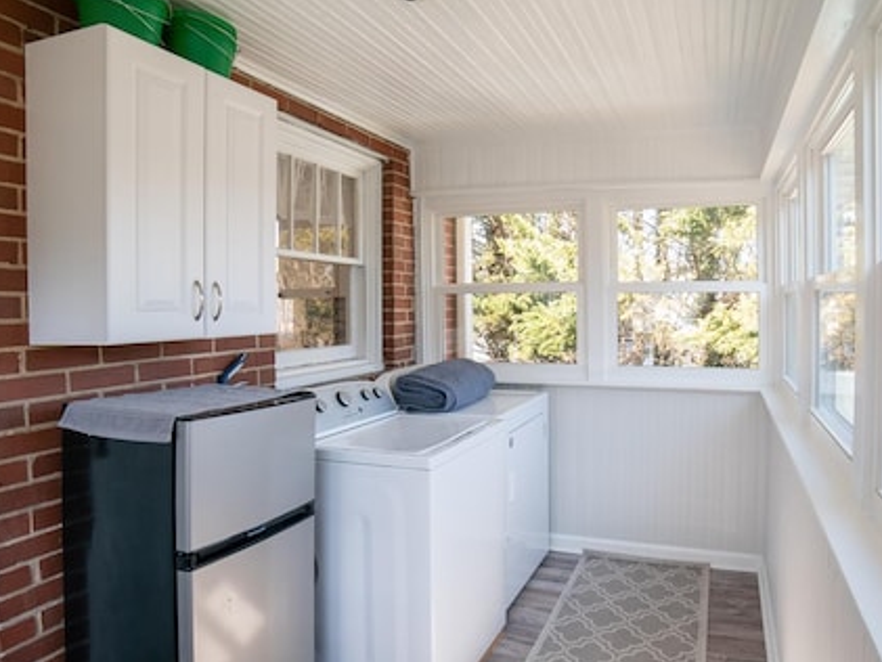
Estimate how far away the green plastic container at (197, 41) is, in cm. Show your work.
Edge pixels: (168, 25), (237, 53)
Real span ≈ 22.3 cm
Apparent span = √((237 - 168)² + (53 - 25)²) = 74 px
Focal length ≈ 750 px
Depth = focal length × real span / apparent span = 750 × 22.3 / 74 = 226.0 cm
